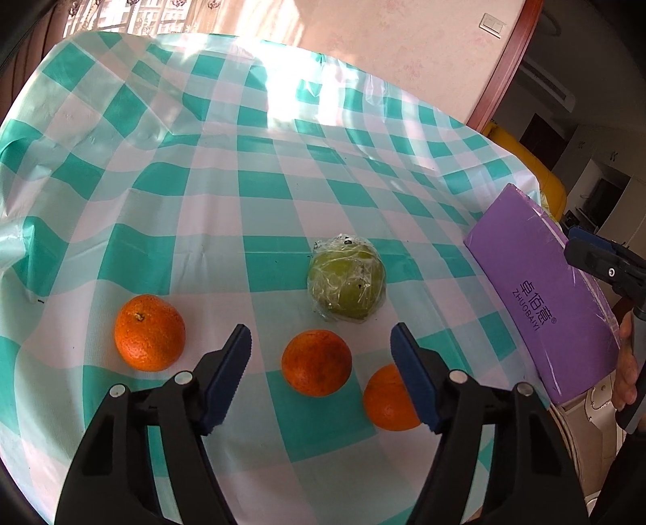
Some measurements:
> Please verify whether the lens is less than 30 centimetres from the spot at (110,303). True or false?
true
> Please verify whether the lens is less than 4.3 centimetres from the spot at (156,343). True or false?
false
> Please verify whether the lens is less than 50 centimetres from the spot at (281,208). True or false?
true
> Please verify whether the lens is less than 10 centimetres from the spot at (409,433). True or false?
false
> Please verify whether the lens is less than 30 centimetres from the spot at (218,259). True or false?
true
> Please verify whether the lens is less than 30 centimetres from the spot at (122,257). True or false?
true
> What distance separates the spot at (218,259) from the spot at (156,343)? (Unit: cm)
9.0
